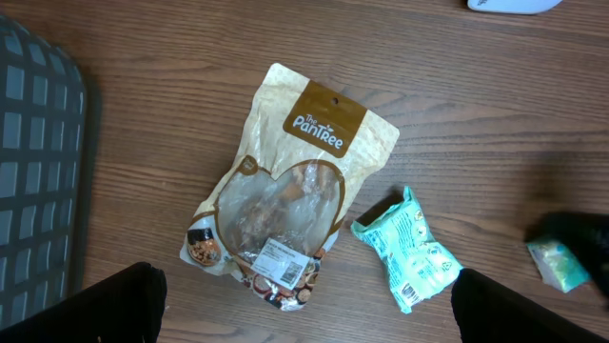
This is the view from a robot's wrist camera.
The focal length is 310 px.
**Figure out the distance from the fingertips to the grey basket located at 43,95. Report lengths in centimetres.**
28.0

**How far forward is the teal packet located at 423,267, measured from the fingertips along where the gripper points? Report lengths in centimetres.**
16.7

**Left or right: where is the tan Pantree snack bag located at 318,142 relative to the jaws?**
right

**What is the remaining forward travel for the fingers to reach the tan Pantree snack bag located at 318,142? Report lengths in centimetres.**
21.6

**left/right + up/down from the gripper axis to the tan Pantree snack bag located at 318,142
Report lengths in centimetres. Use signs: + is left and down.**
[-1.3, 3.6]

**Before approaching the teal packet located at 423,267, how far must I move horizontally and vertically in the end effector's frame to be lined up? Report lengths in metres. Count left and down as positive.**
[-0.120, 0.151]

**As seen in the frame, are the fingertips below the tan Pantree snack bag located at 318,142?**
yes

